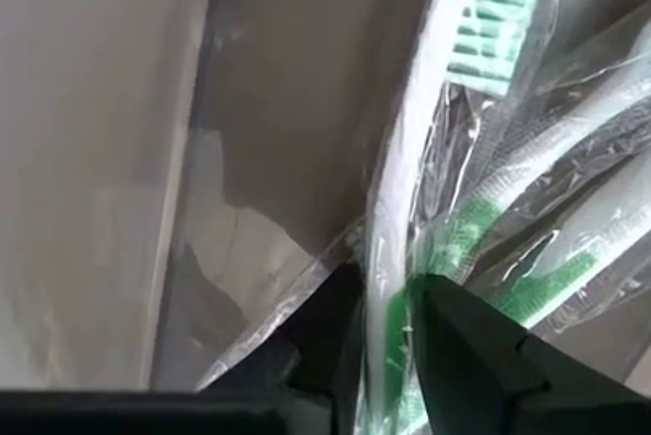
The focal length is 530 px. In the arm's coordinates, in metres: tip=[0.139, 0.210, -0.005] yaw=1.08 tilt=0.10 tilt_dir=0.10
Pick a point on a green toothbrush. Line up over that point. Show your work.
Green toothbrush: at (390, 211)
Going straight down, the gripper lands at: (388, 284)
Offset right in the picture ≈ -0.001 m
Offset up in the picture ≈ 0.019 m
Picture right, in the arm's axes = (cos(yaw), sin(yaw)) = (cos(1.08), sin(1.08)) = (0.471, 0.882)
Picture up, in the arm's axes = (-sin(yaw), cos(yaw)) = (-0.882, 0.471)
Move = offset right × picture right + offset up × picture up = -0.001 × (0.471, 0.882) + 0.019 × (-0.882, 0.471) = (-0.017, 0.008) m
Goal = tip + move = (0.139, 0.210) + (-0.017, 0.008) = (0.122, 0.218) m
Distance to move = √((-0.017)² + 0.008²) = 0.019 m
Lined up already (within 0.02 m)? 0.019 < 0.02, so yes
